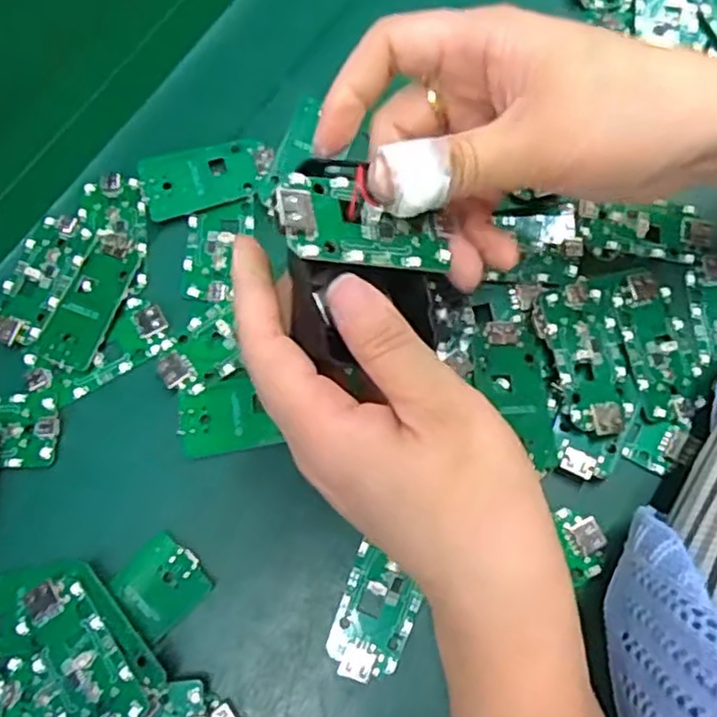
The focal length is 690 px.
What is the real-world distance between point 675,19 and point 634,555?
0.891 feet

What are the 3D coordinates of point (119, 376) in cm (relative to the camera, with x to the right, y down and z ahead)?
(-10.6, 0.8, 30.5)

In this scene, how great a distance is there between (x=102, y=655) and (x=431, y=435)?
0.545 ft

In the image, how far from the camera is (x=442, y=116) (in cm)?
24.6

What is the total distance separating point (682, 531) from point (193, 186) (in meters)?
0.250

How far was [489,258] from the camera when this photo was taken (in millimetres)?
239

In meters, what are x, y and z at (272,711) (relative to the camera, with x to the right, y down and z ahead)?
(-0.033, 0.138, 0.269)

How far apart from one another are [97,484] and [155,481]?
2.5 cm

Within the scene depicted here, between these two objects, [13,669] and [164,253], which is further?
[164,253]

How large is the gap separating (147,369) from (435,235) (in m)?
0.146

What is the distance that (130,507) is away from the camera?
0.288 metres

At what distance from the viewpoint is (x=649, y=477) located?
29.1 centimetres

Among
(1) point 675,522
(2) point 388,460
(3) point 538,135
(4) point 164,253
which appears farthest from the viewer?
(4) point 164,253

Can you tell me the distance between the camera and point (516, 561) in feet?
0.588

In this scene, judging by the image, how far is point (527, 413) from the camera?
28.7 cm

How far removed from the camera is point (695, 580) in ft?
0.682

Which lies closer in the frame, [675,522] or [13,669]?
[675,522]

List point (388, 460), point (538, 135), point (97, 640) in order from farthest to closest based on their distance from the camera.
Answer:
point (97, 640) → point (538, 135) → point (388, 460)

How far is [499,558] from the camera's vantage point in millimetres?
179

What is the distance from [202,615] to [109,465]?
0.244 feet

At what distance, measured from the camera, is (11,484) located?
0.292 metres

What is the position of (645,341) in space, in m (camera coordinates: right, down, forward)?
(0.125, -0.008, 0.300)
